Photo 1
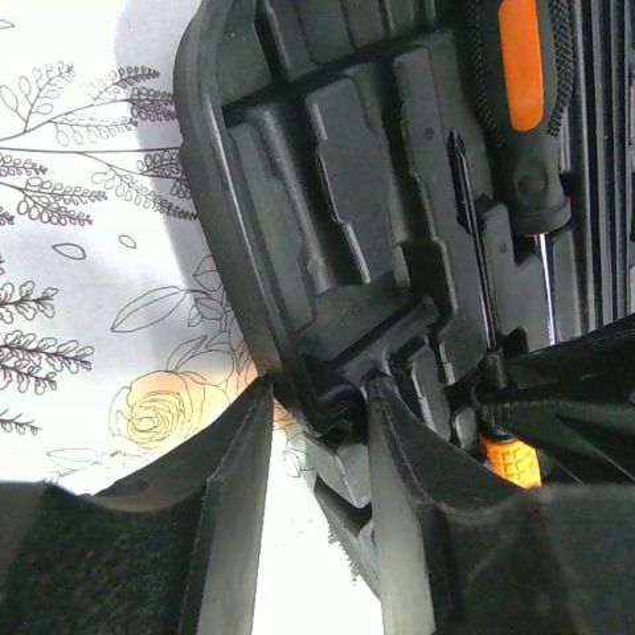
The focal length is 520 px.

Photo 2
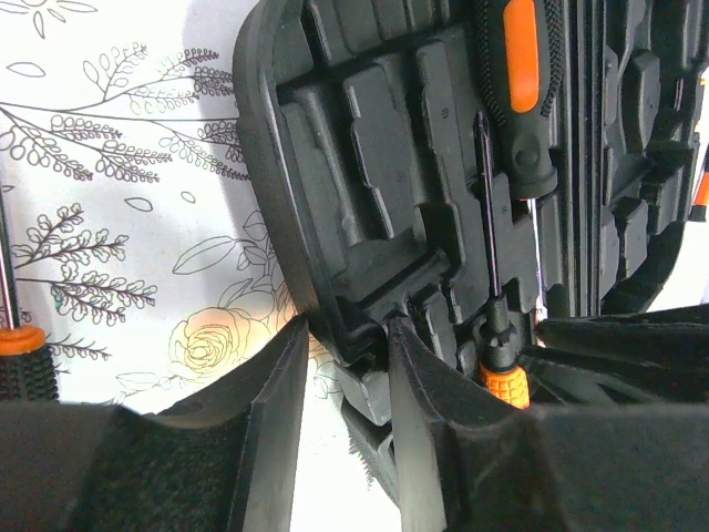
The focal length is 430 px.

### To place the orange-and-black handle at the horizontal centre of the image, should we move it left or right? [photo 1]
left

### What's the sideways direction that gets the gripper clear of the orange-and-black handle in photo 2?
left

